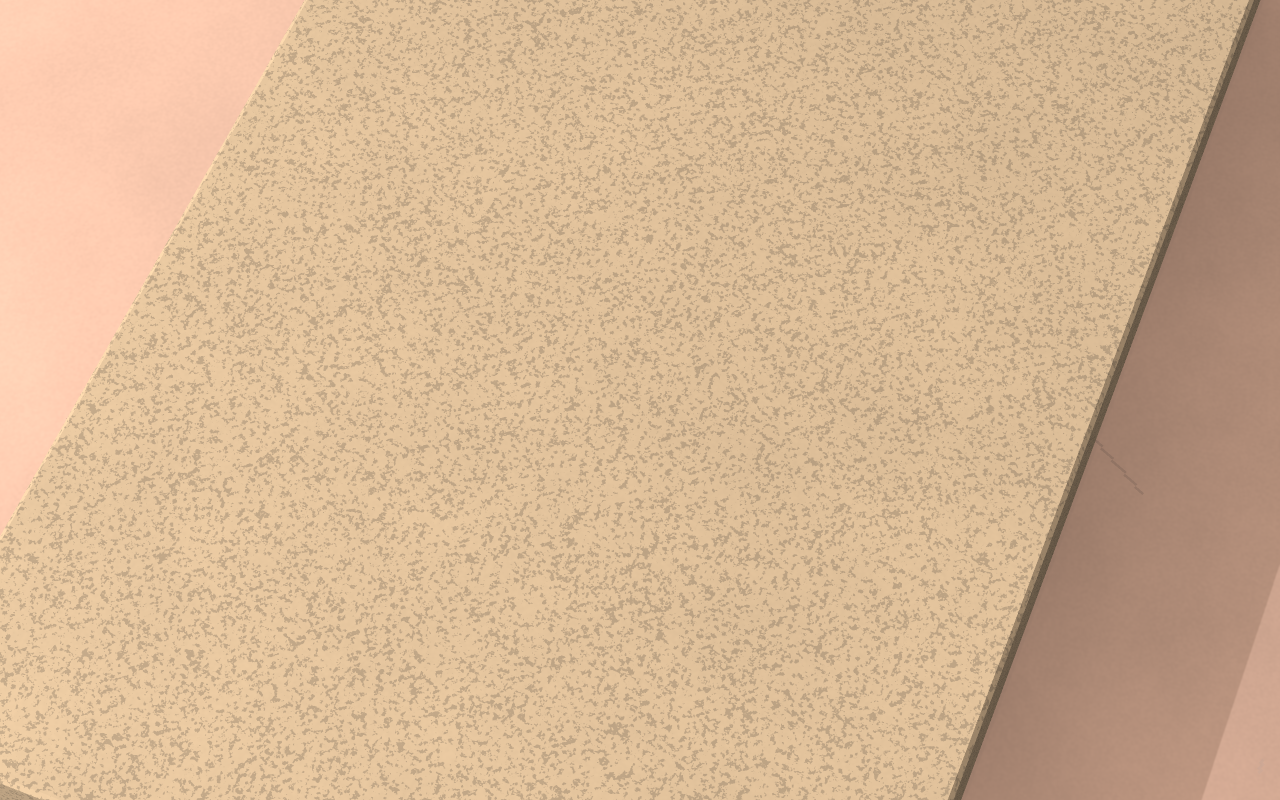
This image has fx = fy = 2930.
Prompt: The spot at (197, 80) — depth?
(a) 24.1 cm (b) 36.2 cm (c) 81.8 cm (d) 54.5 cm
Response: d

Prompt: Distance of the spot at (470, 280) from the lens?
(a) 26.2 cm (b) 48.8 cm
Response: b

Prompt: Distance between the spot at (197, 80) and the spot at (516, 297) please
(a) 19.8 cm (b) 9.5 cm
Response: b

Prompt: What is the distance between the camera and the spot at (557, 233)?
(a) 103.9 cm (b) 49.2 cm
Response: b

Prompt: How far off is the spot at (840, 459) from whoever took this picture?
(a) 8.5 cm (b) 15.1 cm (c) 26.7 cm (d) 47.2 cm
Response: d

